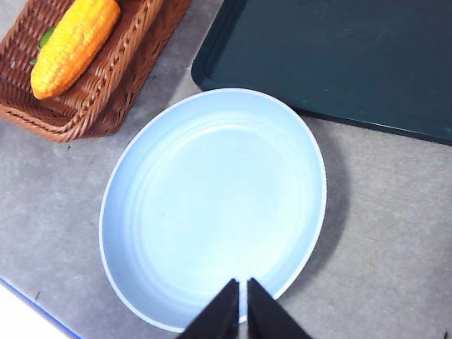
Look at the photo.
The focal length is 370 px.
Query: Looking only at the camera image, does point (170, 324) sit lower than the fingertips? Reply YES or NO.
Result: YES
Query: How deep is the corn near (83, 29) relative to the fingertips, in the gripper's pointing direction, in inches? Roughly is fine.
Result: About 14 in
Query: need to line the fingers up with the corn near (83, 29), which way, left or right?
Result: Left
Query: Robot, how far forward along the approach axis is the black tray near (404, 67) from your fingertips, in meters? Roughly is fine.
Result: About 0.21 m
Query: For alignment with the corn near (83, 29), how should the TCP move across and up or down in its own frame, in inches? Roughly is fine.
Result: 7 in left; 4 in up
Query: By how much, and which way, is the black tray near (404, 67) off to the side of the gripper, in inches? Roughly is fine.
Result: 5 in right
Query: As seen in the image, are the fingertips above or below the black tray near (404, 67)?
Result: Below
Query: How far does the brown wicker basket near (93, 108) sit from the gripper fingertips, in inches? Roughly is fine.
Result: About 10 in
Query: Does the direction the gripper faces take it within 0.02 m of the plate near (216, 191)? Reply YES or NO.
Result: NO
